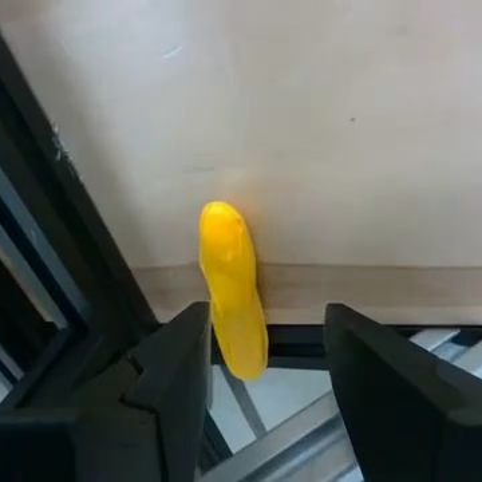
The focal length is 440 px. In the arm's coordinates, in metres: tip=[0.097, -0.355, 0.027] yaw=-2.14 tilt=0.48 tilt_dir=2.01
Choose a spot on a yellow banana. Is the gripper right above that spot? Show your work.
Yellow banana: at (234, 289)
Going straight down, the gripper lands at: (283, 267)
Error right in the image ≈ -0.012 m
Error up in the image ≈ -0.004 m
Image right, in the arm's axes = (cos(yaw), sin(yaw)) = (cos(-2.14), sin(-2.14)) = (-0.539, -0.842)
Image up, in the arm's axes = (-sin(yaw), cos(yaw)) = (0.842, -0.539)
Move = error right × image right + error up × image up = -0.012 × (-0.539, -0.842) + (-0.004) × (0.842, -0.539) = (0.003, 0.012) m
New position = tip + move = (0.097, -0.355) + (0.003, 0.012) = (0.100, -0.343) m
Distance to move = √(0.003² + 0.012²) = 0.012 m
Lined up (within 0.02 m)? 0.012 < 0.02, so yes
